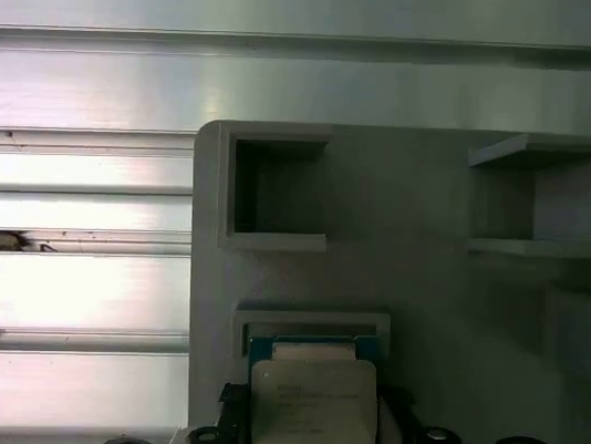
Can you tell how far the cpu near (314,421) is from the camera?
[1] 5.5 inches [2] 9.7 inches
1

Can you tell how far the grey tray near (443,338) is from the camera?
[1] 11.6 inches [2] 6.8 inches
2

Can you tell if the spot at (105,411) is closer to the camera than the spot at (389,408)?
[1] No [2] Yes
1

What distance separates the spot at (236,83) from the camera?
[1] 6.8 inches [2] 3.4 inches [3] 1.7 inches [4] 0.9 inches
1

Quick check: how far is the cpu near (314,421) from the grey tray near (443,338)?
[1] 2.5 inches [2] 5.4 inches [3] 11.5 inches [4] 24.5 inches
1

